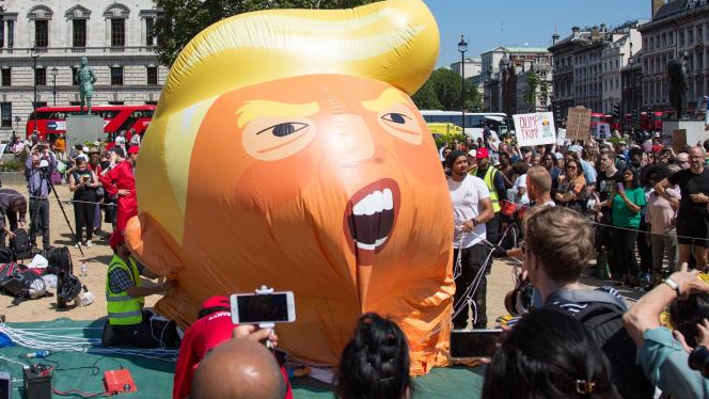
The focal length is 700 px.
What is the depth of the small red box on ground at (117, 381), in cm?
645.7
